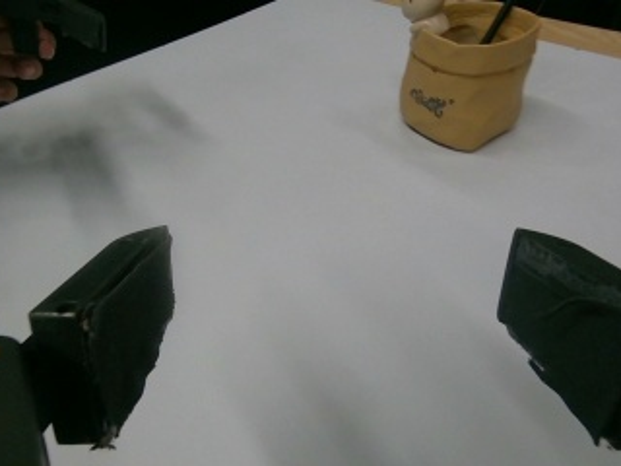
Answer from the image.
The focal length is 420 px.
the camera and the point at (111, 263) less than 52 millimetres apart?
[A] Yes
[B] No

[B] No

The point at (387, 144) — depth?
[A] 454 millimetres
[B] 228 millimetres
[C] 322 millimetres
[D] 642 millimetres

[C] 322 millimetres

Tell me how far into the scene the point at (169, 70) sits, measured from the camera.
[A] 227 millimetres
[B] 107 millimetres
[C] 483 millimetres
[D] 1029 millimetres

[C] 483 millimetres

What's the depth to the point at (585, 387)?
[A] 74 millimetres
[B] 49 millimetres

[A] 74 millimetres

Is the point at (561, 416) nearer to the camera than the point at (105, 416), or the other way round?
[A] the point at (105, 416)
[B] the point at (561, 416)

[A] the point at (105, 416)

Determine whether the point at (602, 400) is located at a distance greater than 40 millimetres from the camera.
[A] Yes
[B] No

[A] Yes

